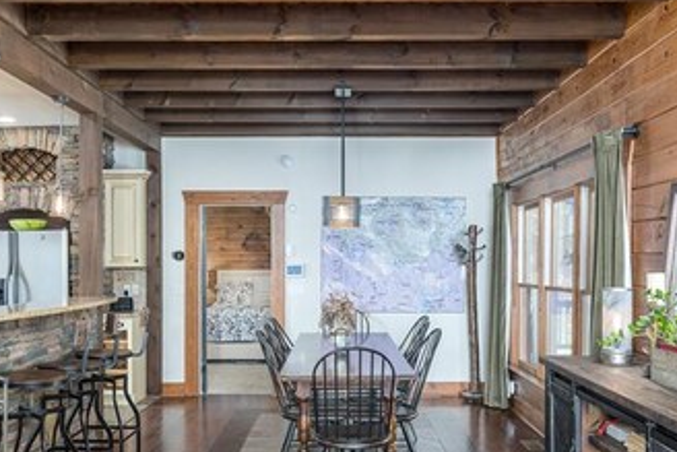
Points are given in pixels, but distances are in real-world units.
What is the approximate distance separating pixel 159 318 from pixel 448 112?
350 centimetres

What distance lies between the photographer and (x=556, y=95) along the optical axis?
218 inches

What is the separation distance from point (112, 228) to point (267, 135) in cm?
181

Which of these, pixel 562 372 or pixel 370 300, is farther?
pixel 370 300

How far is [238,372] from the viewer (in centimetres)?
864

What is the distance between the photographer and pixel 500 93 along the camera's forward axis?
240 inches

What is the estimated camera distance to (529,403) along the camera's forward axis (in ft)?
19.6

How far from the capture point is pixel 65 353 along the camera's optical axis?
4677mm

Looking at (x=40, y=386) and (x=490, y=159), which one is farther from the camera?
(x=490, y=159)

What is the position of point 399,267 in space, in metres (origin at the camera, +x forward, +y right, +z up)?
(7.28, 0.63, -0.44)

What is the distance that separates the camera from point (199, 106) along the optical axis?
19.7 feet

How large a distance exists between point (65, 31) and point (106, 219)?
276 cm

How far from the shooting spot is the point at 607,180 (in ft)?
13.2

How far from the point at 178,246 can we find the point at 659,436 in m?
5.62

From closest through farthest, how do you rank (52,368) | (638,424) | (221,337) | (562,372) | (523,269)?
(638,424)
(562,372)
(52,368)
(523,269)
(221,337)

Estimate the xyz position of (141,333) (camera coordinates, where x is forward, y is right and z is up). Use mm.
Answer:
(6623, -1880, -1031)

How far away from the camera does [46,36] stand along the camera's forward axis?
424 cm

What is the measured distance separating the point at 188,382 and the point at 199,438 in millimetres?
1855

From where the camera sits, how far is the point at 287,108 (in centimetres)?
620

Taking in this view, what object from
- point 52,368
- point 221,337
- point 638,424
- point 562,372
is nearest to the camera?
point 638,424

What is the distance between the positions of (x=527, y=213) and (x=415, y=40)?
2.75 m

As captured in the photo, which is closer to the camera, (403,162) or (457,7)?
(457,7)

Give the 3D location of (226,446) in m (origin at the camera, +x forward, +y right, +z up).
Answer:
(5.16, -0.85, -1.66)
